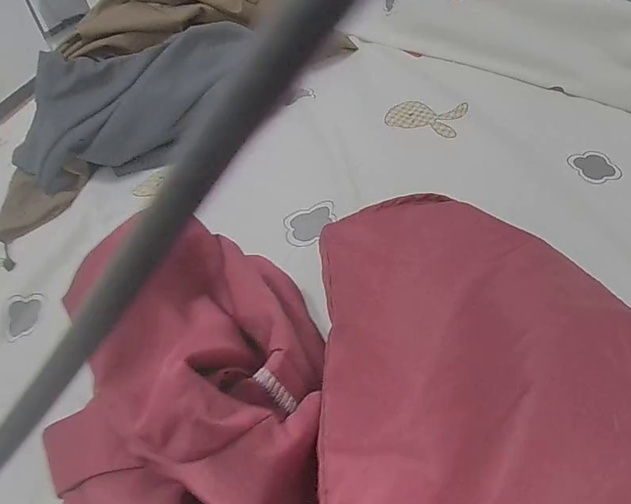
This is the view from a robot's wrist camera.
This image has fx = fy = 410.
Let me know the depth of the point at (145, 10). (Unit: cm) 46.5 cm.
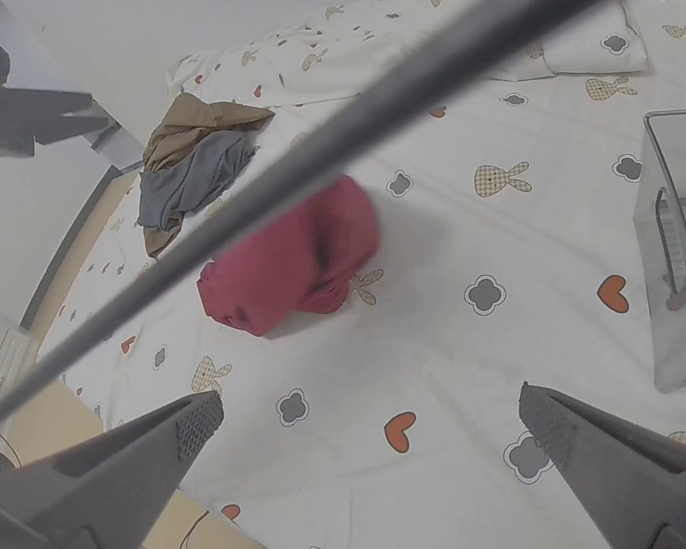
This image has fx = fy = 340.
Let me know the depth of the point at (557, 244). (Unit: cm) 34.8 cm.
